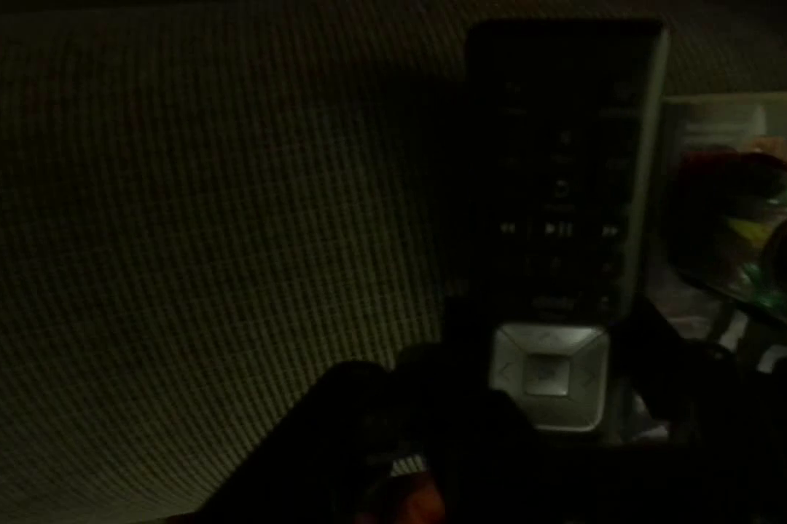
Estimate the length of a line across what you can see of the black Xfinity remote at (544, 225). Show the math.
True size ≈ 4.0 cm
Edge pixels: (478, 225), (642, 226)
Size in the image = sqrt((642 - 478)^2 + (226 - 225)^2) = 164 px
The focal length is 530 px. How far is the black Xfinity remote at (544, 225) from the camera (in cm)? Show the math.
Distance from the camera = focal length * true size / size in the image = 530 * 4.0 / 164 = 12.9 cm
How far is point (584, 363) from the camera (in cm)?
14.1
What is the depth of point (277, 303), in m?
0.25
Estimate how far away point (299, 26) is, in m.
0.25
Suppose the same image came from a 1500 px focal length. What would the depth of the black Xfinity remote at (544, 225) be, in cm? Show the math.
Distance from the camera = focal length * true size / size in the image = 1500 * 4.0 / 164 = 36.6 cm
